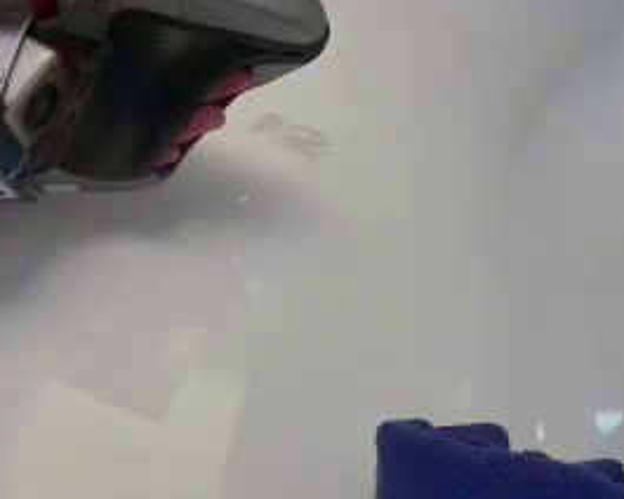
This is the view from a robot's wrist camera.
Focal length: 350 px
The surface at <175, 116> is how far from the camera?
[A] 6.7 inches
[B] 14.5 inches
A
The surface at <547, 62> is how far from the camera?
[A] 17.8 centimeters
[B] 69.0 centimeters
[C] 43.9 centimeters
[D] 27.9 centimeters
C
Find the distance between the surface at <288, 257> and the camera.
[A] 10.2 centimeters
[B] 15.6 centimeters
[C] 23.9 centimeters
C
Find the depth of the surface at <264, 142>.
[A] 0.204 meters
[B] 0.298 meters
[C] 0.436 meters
B
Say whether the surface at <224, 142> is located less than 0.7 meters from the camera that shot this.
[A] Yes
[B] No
A
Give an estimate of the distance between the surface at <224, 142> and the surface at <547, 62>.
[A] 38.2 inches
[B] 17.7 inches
B
